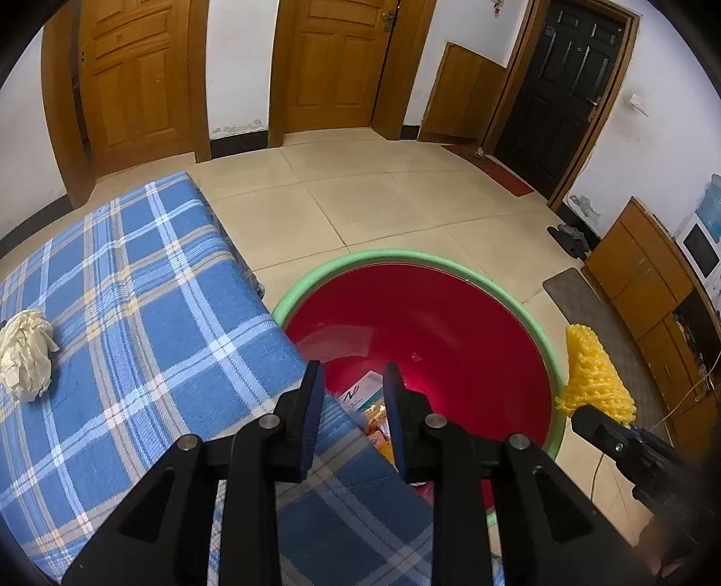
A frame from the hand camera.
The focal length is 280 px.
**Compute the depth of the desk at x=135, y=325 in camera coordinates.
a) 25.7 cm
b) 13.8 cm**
b

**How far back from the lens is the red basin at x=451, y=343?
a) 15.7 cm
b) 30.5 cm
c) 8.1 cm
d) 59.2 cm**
b

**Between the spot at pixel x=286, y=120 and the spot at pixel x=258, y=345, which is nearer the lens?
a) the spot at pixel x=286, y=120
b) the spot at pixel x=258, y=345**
b

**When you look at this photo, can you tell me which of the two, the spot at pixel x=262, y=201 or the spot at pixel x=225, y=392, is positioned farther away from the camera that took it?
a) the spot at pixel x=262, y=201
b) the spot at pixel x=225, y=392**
a

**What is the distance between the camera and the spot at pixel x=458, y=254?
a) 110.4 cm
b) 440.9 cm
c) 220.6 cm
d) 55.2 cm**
a

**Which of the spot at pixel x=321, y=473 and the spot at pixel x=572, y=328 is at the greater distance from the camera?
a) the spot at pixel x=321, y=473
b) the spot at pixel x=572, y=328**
b

